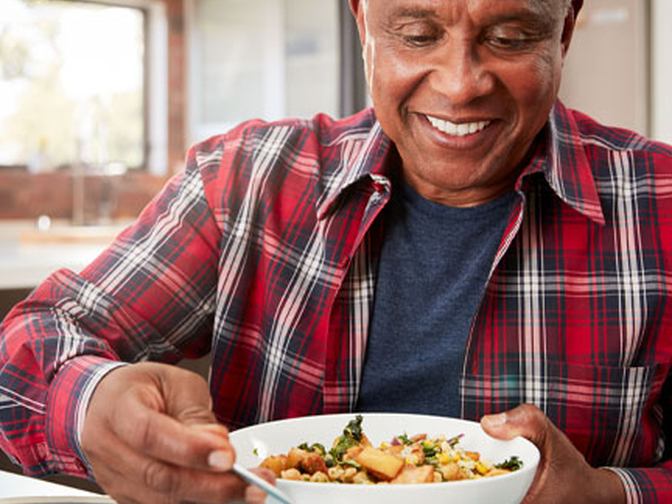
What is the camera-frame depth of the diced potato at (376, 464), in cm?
97.9
